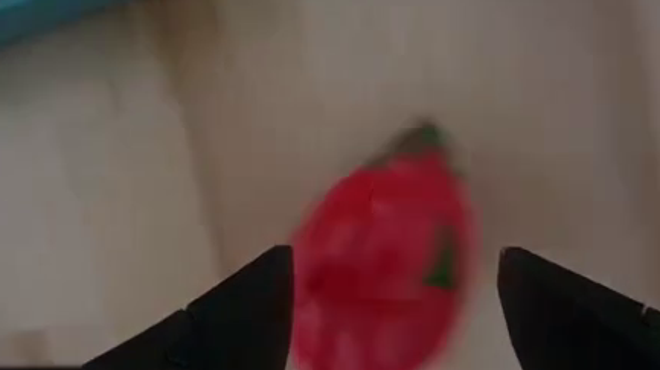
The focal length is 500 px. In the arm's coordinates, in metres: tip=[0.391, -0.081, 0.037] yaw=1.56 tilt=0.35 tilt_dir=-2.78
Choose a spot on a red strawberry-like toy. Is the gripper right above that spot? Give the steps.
Red strawberry-like toy: at (380, 282)
Where the gripper would land: (399, 267)
Error right in the image ≈ -0.004 m
Error up in the image ≈ -0.004 m
Image right, in the arm's axes = (cos(yaw), sin(yaw)) = (cos(1.56), sin(1.56)) = (0.011, 1.000)
Image up, in the arm's axes = (-sin(yaw), cos(yaw)) = (-1.000, 0.011)
Move = error right * image right + error up * image up = -0.004 * (0.011, 1.000) + (-0.004) * (-1.000, 0.011) = (0.004, -0.004) m
Target = tip + move = (0.391, -0.081) + (0.004, -0.004) = (0.395, -0.085) m
Distance to move = sqrt(0.004^2 + (-0.004)^2) = 0.006 m
Lined up (within 0.02 m)? 0.006 < 0.02, so yes
